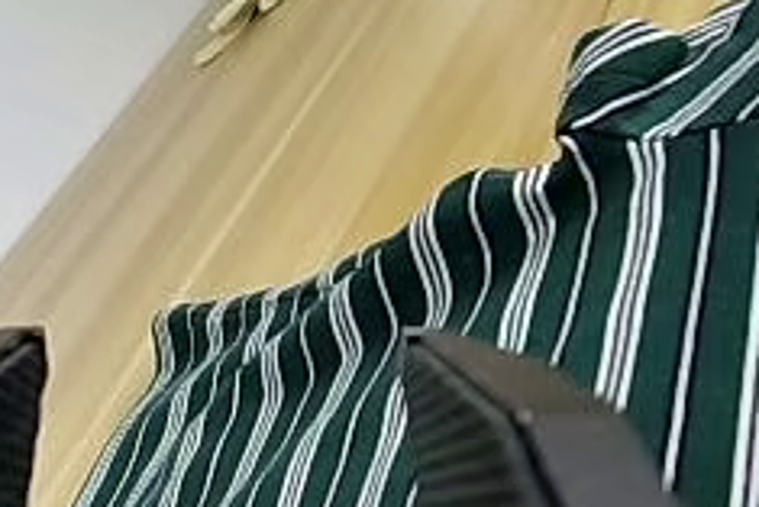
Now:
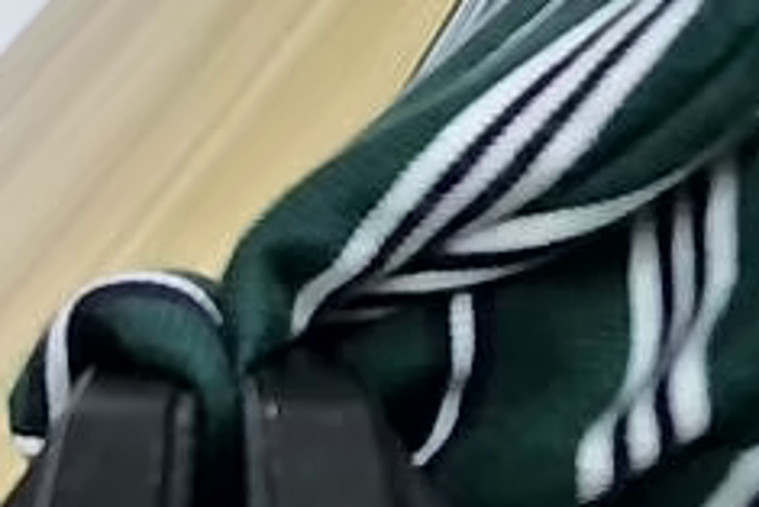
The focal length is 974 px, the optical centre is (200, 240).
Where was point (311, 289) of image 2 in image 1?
moved
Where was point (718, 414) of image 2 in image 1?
moved
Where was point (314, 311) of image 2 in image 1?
moved
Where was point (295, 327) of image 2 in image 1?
moved
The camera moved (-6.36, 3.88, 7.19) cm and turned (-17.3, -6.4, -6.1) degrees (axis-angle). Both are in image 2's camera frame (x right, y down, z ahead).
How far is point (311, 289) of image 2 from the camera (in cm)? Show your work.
In image 1: it moved, so can't triangulate
Depth by eye ≈ 7.8 cm
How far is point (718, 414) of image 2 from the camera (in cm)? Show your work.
In image 1: it moved, so can't triangulate
Depth by eye ≈ 7.6 cm
